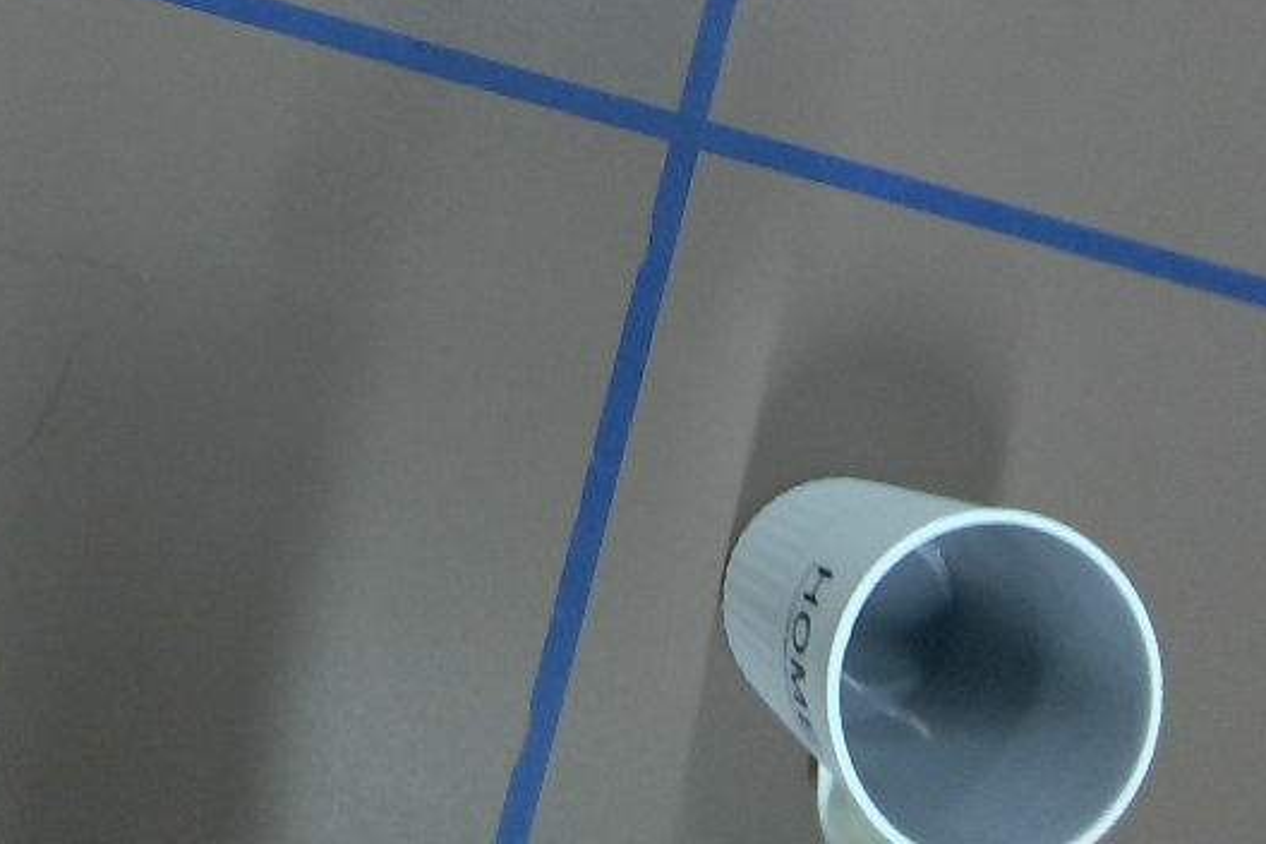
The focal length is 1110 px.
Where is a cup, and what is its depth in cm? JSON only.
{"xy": [953, 650], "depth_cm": 33.6}
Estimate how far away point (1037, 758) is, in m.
0.287
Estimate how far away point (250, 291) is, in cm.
33.7
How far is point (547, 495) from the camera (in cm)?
34.0
